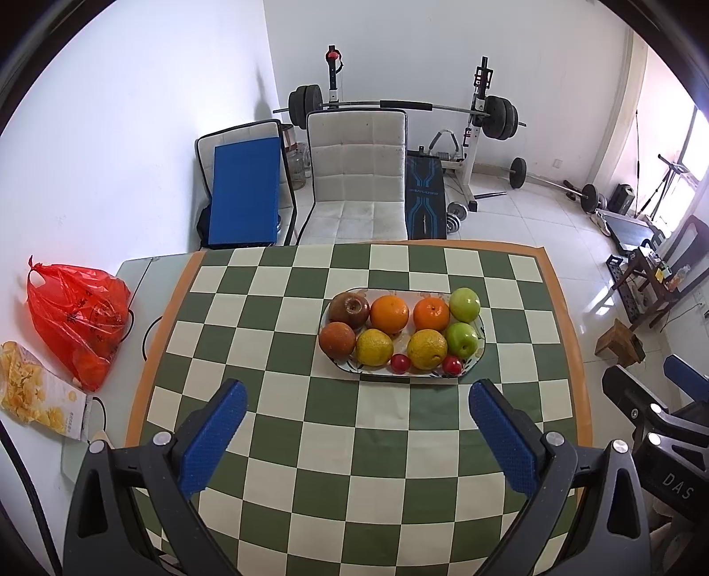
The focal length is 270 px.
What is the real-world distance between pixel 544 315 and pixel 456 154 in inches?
74.96

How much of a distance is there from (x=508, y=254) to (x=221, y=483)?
731 millimetres

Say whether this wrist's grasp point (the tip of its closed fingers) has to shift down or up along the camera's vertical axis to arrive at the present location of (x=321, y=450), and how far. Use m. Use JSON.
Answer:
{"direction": "down", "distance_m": 0.187}

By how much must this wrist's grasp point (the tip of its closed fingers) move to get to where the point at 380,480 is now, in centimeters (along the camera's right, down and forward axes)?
(3.5, 22.4, 19.9)

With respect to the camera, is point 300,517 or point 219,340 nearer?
point 300,517

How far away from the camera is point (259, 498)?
31.2cm

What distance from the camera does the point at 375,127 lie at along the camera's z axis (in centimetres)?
90.4

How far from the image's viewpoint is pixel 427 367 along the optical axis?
1.258 feet

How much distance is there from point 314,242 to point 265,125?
537 mm

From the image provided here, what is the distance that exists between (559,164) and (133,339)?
10.220 ft

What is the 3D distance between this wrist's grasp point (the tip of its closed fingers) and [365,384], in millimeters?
301

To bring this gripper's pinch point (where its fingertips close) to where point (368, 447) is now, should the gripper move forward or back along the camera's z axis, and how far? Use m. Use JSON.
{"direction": "forward", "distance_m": 0.228}

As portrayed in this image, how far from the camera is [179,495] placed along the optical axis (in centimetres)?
4.4

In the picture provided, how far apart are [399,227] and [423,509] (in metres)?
0.958

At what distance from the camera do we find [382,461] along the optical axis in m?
0.346

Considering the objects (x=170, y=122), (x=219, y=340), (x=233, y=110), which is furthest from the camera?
(x=233, y=110)

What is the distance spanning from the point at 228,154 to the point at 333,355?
0.979 meters

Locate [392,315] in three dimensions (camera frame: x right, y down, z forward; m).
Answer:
(0.056, 0.023, 0.422)

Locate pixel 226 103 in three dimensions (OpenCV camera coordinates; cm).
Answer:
(-68.8, -104.5, 103.0)

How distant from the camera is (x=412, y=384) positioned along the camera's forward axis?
0.410 metres

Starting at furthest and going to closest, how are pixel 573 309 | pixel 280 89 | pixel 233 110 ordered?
1. pixel 280 89
2. pixel 573 309
3. pixel 233 110

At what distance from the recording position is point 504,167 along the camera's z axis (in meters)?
2.001

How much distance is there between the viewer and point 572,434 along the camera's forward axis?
324 millimetres

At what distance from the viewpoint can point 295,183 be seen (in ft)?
6.499

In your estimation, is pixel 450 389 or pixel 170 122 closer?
pixel 450 389

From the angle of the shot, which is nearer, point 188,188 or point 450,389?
point 450,389

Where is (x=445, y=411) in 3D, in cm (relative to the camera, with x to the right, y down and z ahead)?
(13.7, 17.2, 38.2)
